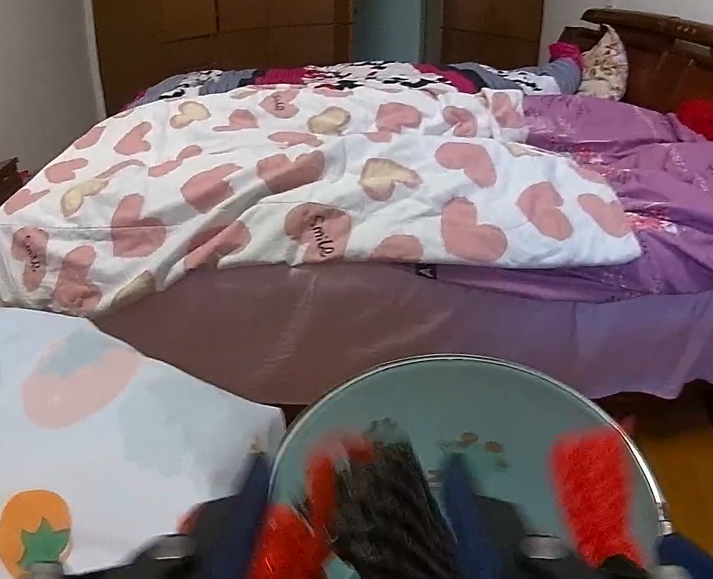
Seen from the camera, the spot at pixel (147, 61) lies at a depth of 3.113 meters.
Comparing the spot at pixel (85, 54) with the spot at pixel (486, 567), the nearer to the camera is the spot at pixel (486, 567).
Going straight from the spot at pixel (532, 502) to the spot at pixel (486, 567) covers 0.274 meters.
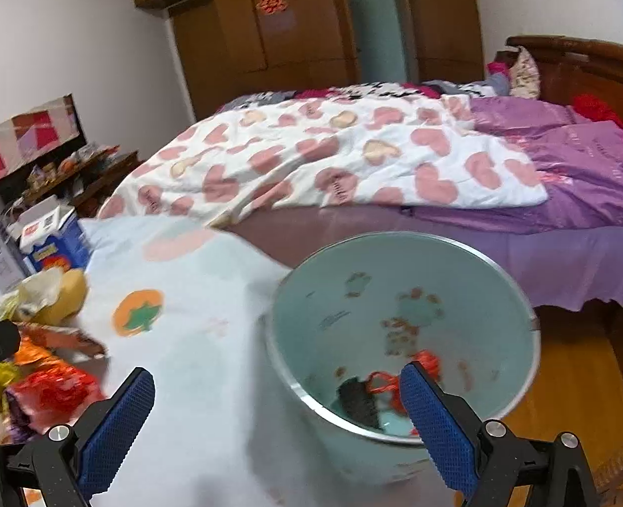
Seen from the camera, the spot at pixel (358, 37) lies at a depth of 3.166 meters.
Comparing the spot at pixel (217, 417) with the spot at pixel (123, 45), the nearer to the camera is the spot at pixel (217, 417).
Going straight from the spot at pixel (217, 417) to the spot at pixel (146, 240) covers 0.264 meters.
